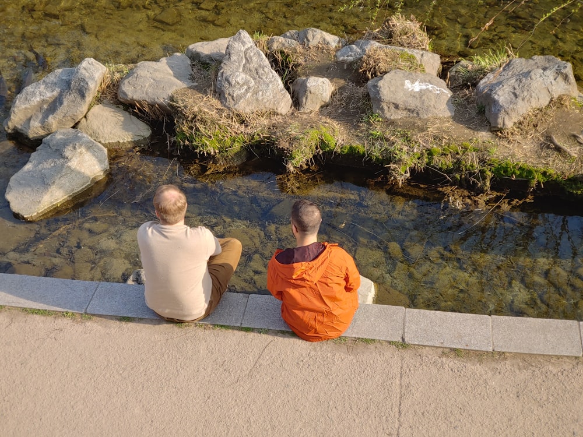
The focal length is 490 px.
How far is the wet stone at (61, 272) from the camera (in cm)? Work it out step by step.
Opposite edges: (52, 272), (73, 272)
Actual span ≈ 21.8 cm
Apparent span = 73 − 52 = 21 px
Depth = focal length × actual span / apparent span = 490 × 21.8 / 21 = 508.7 cm
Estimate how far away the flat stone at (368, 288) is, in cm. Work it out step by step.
Opposite edges: (363, 276), (360, 303)
Actual span ≈ 25.1 cm
Apparent span = √((363 − 360)² + (303 − 276)²) = 27 px
Depth = focal length × actual span / apparent span = 490 × 25.1 / 27 = 455.5 cm
